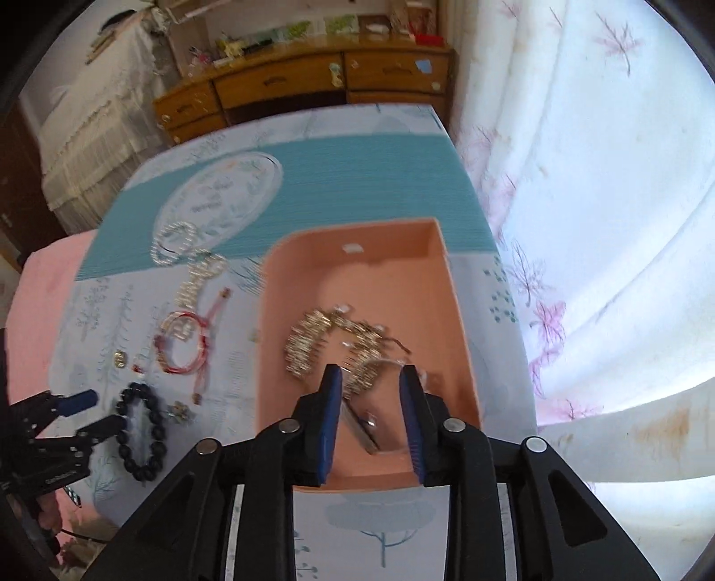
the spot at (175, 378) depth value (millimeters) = 198
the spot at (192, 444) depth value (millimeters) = 172
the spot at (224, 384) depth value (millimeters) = 196
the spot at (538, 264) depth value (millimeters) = 334
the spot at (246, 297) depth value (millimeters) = 232
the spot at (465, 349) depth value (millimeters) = 153
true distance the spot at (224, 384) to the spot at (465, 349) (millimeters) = 185
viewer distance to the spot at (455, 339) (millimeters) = 173
